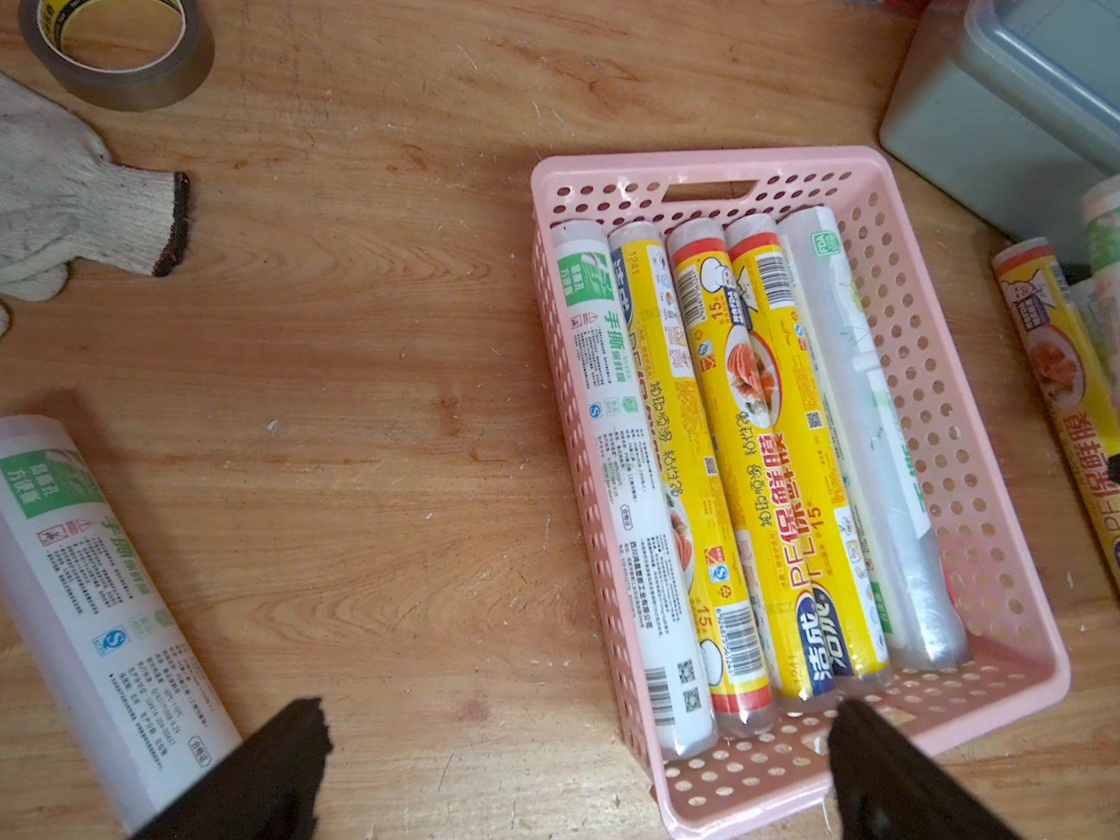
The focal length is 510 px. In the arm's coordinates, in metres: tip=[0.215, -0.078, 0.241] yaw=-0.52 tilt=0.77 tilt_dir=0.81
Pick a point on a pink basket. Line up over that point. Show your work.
Pink basket: at (748, 784)
Where the gripper would land: (484, 629)
Gap right in the picture ~ 0.127 m
Gap up in the picture ~ -0.065 m
Picture right, in the arm's axes = (cos(yaw), sin(yaw)) = (cos(-0.52), sin(-0.52)) = (0.868, -0.497)
Picture up, in the arm's axes = (-sin(yaw), cos(yaw)) = (0.497, 0.868)
Move = gap right * picture right + gap up * picture up = 0.127 * (0.868, -0.497) + (-0.065) * (0.497, 0.868) = (0.078, -0.120) m
New position = tip + move = (0.215, -0.078) + (0.078, -0.120) = (0.293, -0.198) m
Length of the move = sqrt(0.078**2 + (-0.120)**2) = 0.143 m
Lined up before moving (within 0.02 m)? 0.143 >= 0.02, so no
